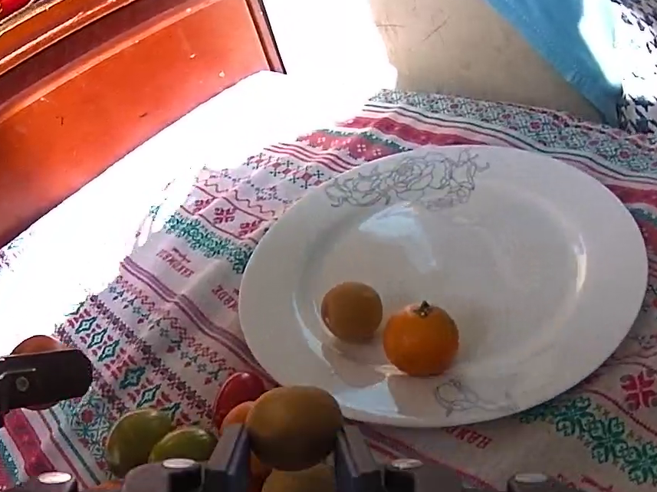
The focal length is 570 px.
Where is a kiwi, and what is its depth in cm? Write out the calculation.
Position in the image: (294, 424)
Opposite edges: (294, 386), (294, 470)
Apparent span = 470 - 386 = 84 px
True span ≈ 2.2 cm
Depth = focal length · true span / apparent span = 570 · 2.2 / 84 = 14.9 cm
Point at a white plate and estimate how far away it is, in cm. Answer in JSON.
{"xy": [520, 244], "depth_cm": 27.2}
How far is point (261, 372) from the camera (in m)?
0.269
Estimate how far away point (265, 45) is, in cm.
51.9
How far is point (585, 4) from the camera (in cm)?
28.6
